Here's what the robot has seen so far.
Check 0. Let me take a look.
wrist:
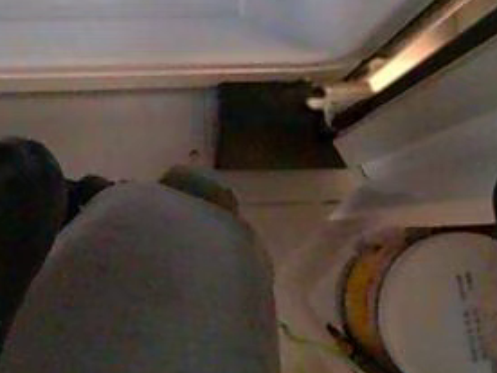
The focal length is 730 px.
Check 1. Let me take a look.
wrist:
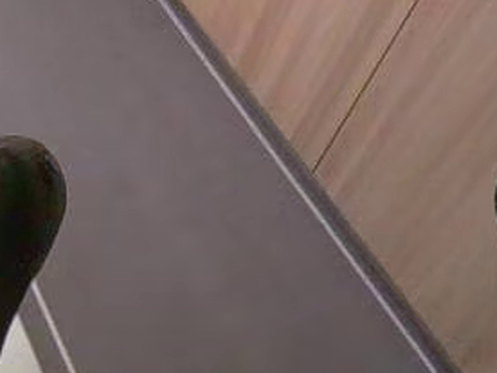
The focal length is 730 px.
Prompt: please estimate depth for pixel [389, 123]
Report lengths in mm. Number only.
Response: 1182

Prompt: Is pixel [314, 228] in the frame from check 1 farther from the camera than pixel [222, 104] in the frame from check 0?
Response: Yep.

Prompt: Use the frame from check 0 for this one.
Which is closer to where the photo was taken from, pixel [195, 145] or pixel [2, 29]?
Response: pixel [2, 29]

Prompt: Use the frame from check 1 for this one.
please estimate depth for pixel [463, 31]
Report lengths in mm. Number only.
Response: 1023

